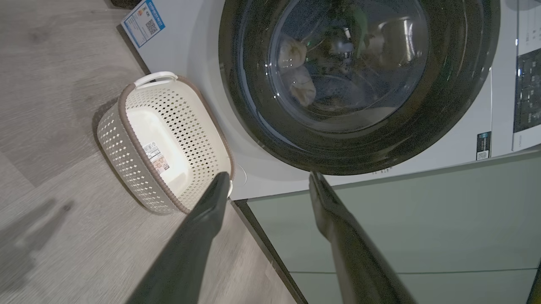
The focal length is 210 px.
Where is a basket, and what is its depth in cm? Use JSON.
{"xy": [160, 135], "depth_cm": 54.3}
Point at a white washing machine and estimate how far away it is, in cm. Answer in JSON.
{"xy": [393, 95], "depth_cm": 40.2}
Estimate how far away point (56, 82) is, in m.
0.380
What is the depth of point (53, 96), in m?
0.371
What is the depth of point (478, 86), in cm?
32.5
